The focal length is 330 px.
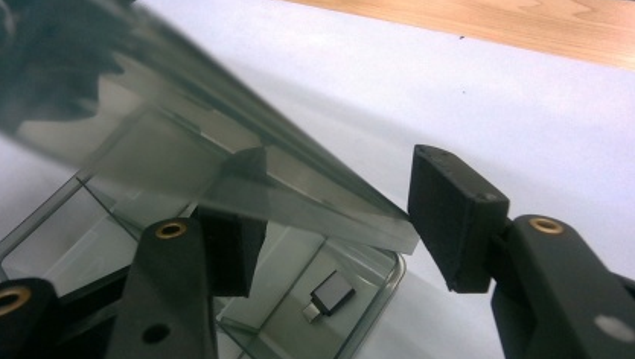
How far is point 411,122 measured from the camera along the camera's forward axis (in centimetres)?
21.6

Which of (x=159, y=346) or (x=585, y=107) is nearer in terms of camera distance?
(x=159, y=346)

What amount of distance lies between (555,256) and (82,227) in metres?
0.25

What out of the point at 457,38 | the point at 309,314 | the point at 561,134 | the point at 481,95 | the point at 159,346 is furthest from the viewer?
the point at 457,38

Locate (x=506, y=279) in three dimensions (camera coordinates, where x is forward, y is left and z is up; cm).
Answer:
(7.0, -4.0, -2.1)

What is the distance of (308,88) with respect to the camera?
25.7cm

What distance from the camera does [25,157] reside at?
30.0 centimetres

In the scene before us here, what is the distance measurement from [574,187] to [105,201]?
0.853 feet

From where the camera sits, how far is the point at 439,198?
8.7 centimetres

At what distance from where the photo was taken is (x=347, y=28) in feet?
0.93

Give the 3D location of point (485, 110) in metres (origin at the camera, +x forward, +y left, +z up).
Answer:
(0.207, -0.105, 0.043)

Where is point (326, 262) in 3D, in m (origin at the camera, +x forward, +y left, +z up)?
(0.180, -0.005, -0.045)

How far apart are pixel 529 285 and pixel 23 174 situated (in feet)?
1.23

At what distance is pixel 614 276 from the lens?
0.06 metres

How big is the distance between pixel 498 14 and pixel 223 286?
31.5 centimetres

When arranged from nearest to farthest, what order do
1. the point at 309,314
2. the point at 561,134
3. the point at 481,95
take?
the point at 309,314, the point at 561,134, the point at 481,95

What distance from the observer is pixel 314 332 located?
0.16m

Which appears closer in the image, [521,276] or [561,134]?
[521,276]

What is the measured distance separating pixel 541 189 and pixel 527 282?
0.451 feet

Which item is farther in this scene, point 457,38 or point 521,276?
point 457,38

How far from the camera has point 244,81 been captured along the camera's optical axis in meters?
0.28

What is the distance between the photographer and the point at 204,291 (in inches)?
2.28

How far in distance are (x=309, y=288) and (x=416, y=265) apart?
5.6cm
